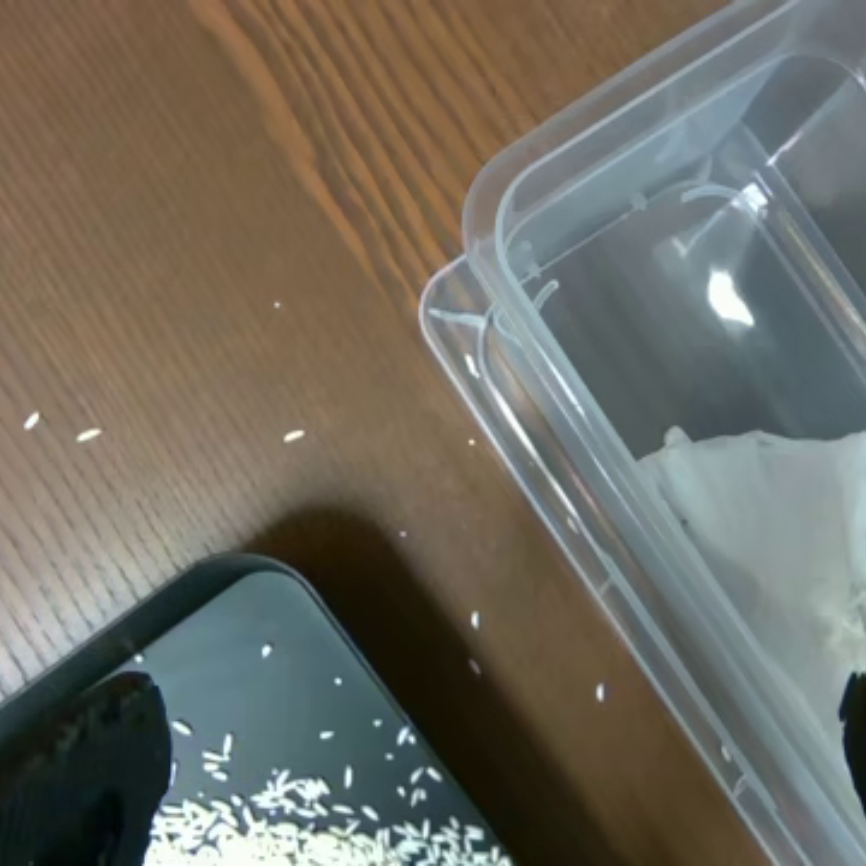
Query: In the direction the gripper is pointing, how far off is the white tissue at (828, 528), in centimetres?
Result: 14.3
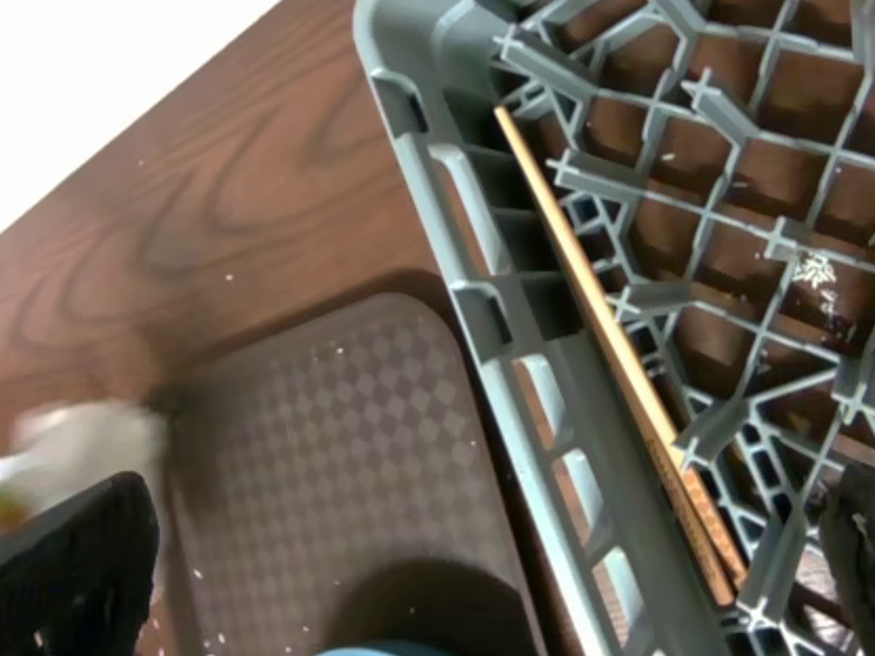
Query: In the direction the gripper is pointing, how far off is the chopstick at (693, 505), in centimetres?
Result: 15.4
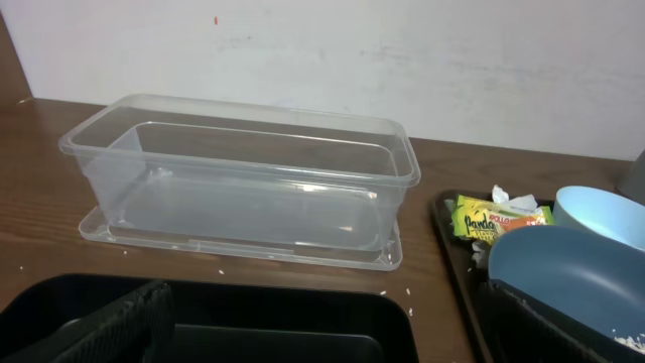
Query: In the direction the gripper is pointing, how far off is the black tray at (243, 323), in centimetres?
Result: 11.0
